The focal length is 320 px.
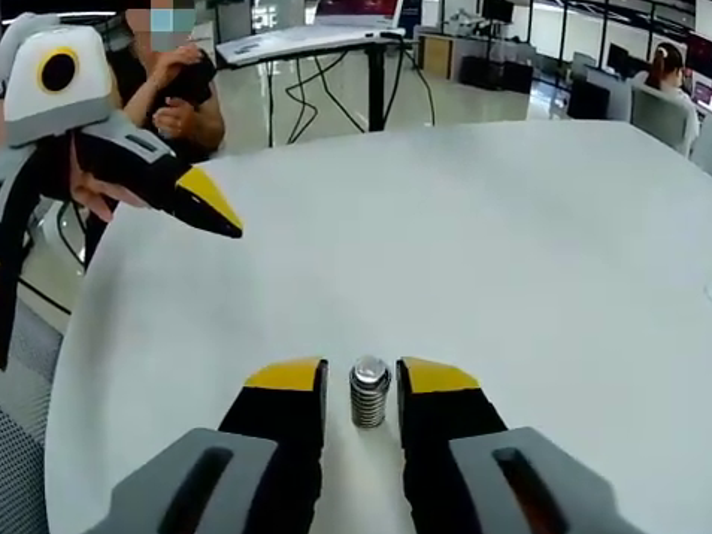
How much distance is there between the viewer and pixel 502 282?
22.4cm

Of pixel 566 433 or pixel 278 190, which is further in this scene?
pixel 278 190

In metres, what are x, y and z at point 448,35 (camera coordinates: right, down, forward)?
(1.419, -3.417, 3.660)

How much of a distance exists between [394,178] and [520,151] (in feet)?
0.764

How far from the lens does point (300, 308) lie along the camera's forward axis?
0.210m

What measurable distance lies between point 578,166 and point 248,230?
48.0cm

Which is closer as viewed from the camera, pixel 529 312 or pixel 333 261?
pixel 529 312

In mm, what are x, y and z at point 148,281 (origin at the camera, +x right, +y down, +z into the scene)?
(-174, 16, 226)

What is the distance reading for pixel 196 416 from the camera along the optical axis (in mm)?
146

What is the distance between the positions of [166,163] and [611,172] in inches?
23.46

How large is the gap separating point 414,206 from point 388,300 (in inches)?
5.02

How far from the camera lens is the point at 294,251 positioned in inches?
10.09

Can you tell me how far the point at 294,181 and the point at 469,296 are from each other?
0.235 meters

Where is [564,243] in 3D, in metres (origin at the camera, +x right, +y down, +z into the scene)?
(0.201, -0.017, 0.258)

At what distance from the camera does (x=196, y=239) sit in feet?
0.884

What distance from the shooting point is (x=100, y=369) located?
158mm

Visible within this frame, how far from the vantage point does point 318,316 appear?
20.4 cm

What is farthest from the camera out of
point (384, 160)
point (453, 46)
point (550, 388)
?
point (453, 46)

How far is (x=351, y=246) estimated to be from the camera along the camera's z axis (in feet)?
0.851

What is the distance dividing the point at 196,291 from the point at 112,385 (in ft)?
0.325

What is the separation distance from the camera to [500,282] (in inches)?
8.80

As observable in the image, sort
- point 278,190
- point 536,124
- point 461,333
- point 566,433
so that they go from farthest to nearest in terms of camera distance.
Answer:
point 536,124
point 278,190
point 461,333
point 566,433

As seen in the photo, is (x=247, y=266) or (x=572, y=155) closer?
(x=247, y=266)
